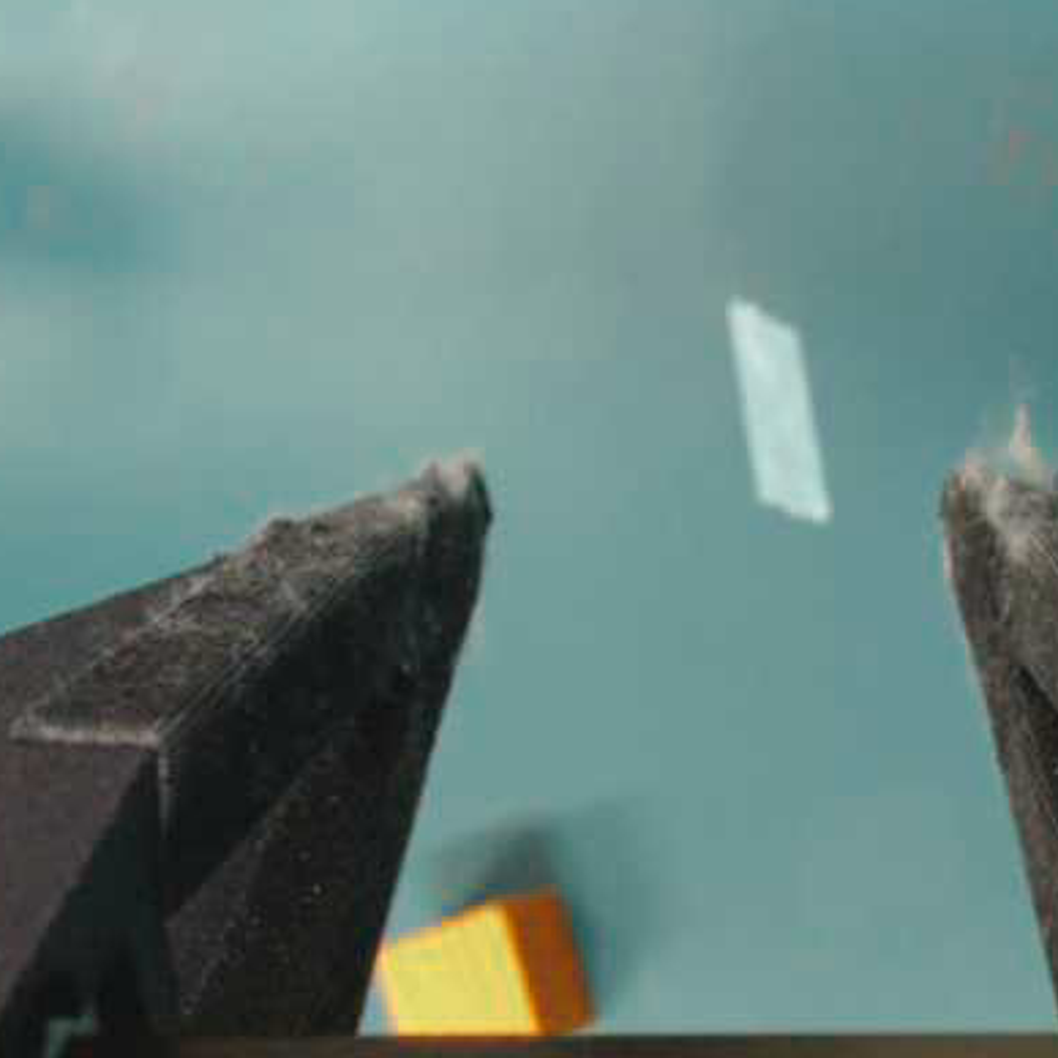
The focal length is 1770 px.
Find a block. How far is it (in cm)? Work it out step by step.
Position in the image: (481, 966)
Edge pixels: (380, 1004), (578, 954)
Size in the image = sqrt((578 - 380)**2 + (1004 - 954)**2) = 204 px
True size ~ 3.5 cm
Depth = focal length * true size / size in the image = 1770 * 3.5 / 204 = 30.4 cm
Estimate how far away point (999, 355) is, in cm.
31.8
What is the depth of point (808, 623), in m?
0.318
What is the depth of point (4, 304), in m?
0.375
